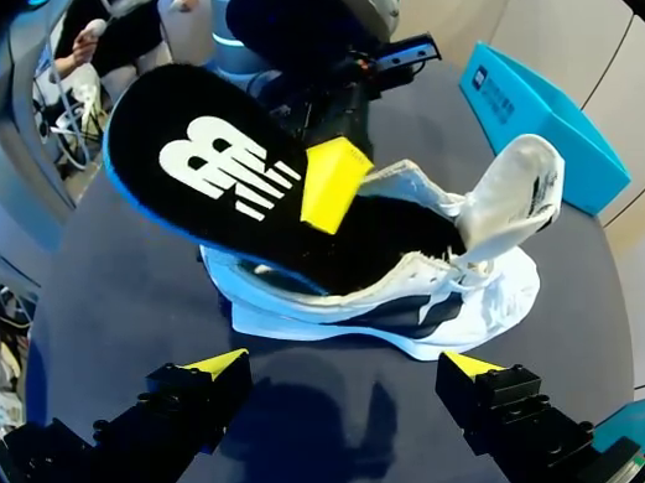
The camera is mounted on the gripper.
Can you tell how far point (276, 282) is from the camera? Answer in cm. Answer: 13.5
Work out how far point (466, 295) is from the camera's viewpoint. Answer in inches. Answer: 6.2
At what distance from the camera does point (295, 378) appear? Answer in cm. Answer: 18.3
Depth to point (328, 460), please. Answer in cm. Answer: 14.9
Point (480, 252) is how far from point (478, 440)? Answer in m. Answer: 0.088
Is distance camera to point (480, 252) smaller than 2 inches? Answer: no
